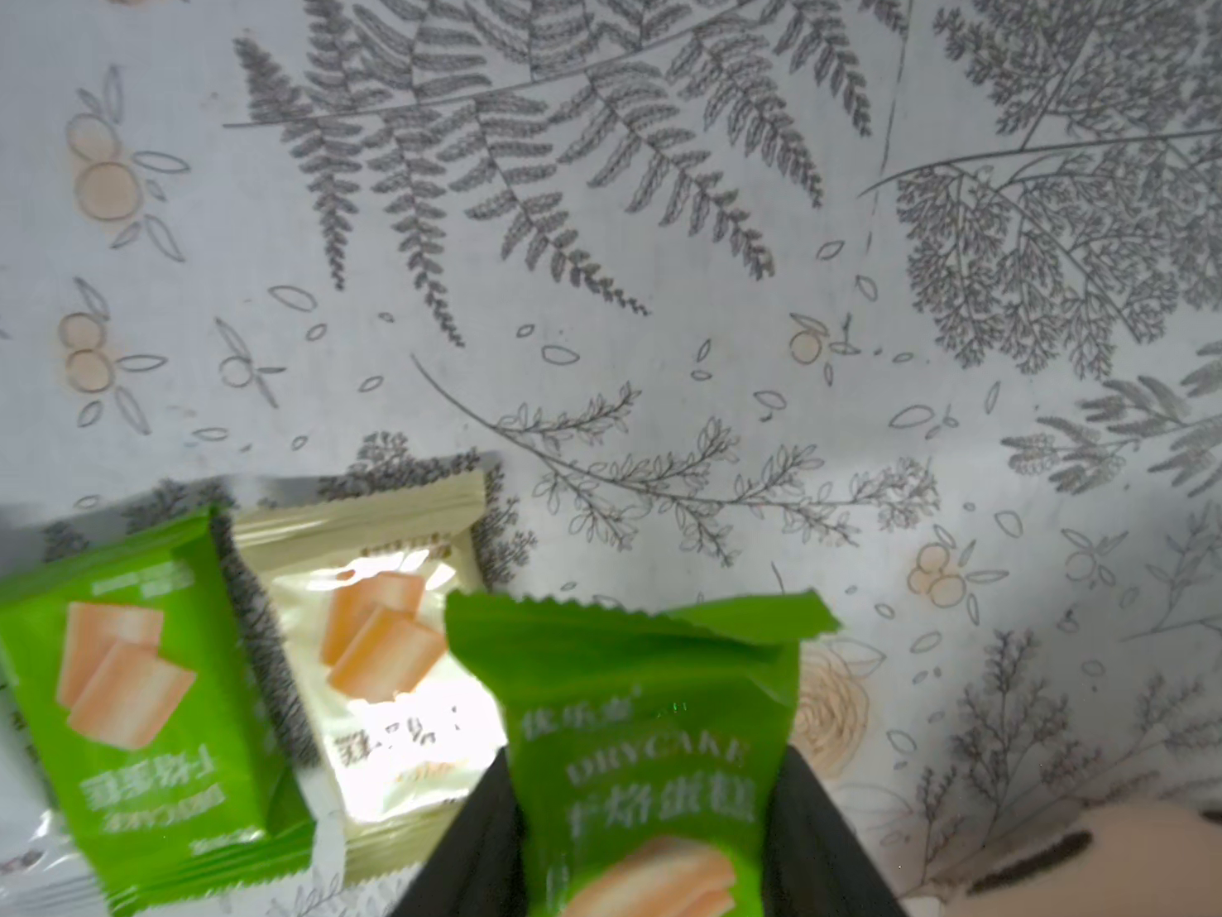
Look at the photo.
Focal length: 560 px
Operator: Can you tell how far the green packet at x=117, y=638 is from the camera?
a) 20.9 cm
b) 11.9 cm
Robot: b
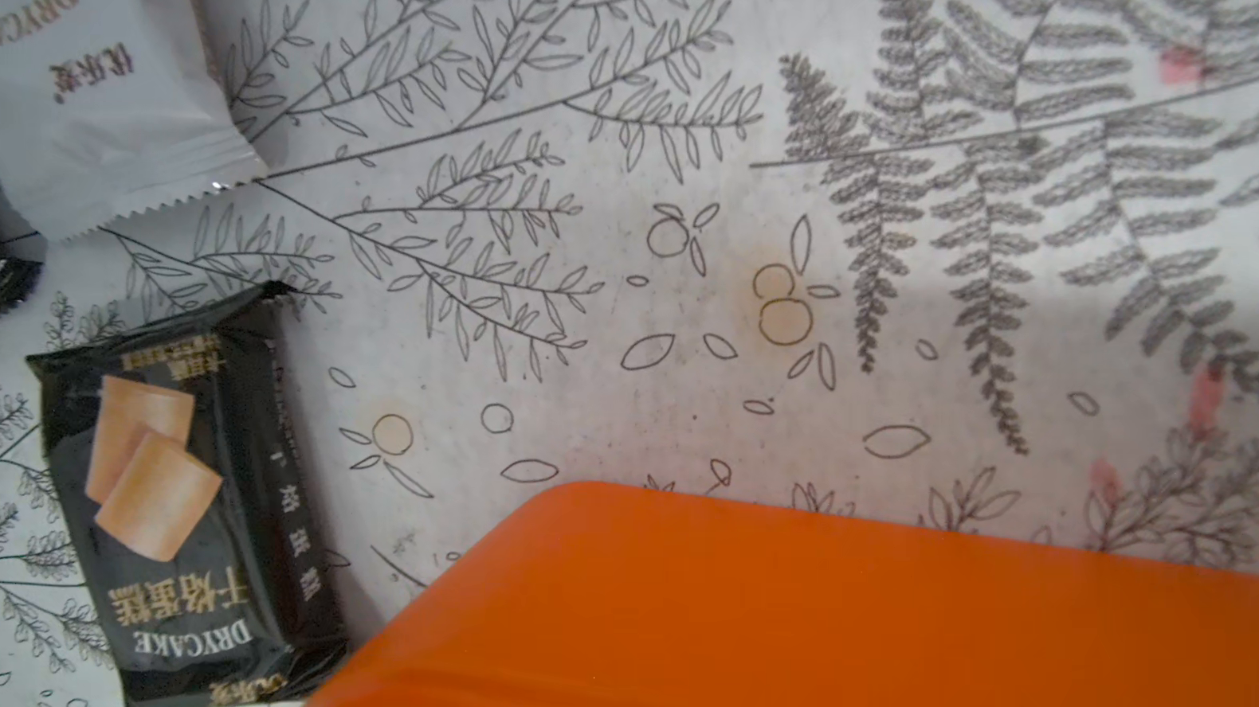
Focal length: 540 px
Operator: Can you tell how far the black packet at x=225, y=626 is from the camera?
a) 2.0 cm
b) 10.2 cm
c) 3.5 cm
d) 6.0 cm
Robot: b
